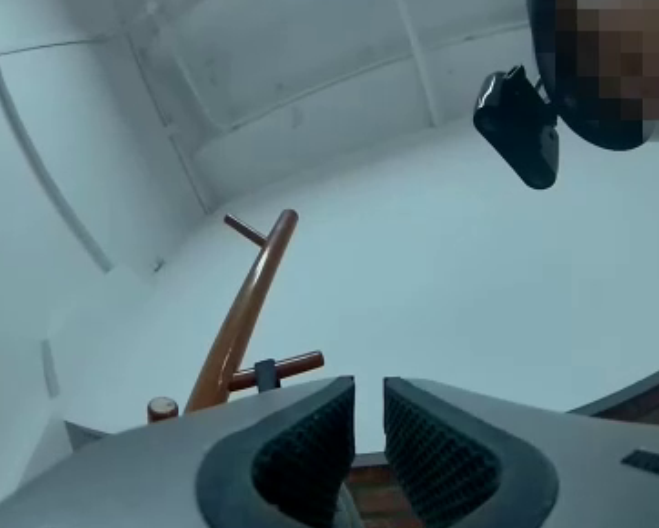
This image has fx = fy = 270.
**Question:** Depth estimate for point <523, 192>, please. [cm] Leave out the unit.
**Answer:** 68.4

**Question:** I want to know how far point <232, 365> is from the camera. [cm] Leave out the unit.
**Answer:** 24.6

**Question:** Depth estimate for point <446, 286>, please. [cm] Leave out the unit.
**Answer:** 56.8

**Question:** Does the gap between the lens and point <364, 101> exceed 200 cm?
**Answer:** No.

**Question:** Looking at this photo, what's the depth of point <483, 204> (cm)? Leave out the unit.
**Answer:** 72.9

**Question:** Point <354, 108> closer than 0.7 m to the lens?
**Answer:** No.

